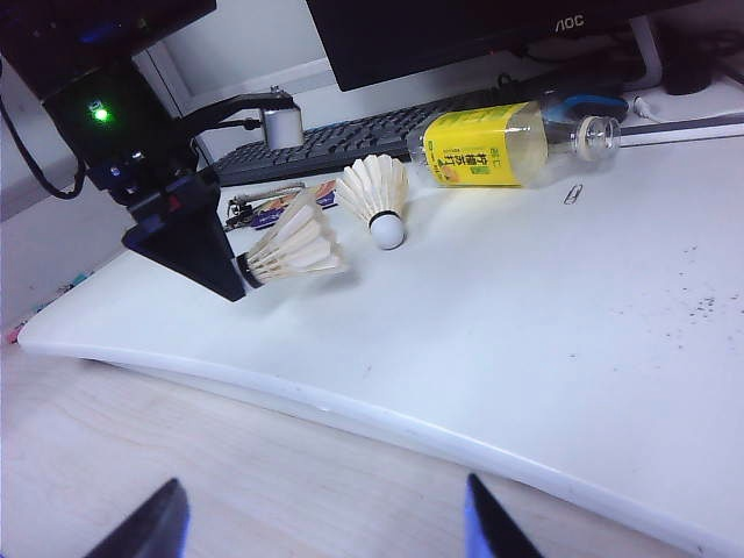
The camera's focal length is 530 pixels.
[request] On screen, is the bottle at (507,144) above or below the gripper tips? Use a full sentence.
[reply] In the photo, the bottle at (507,144) is above the gripper tips.
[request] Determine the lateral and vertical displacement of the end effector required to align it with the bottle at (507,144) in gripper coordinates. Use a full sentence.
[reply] Aligning the claw with the bottle at (507,144) in the end effector's frame takes 0.100 metres right and 0.043 metres down.
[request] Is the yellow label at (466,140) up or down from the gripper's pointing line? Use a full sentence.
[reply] To aim directly at the yellow label at (466,140), the end effector must shift, in its own frame, down.
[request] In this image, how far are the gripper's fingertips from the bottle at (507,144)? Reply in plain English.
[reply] Straight-line range from the fingertips to the bottle at (507,144): 0.354 metres.
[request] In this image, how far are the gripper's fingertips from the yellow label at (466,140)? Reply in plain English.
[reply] Straight-line range from the fingertips to the yellow label at (466,140): 0.370 metres.
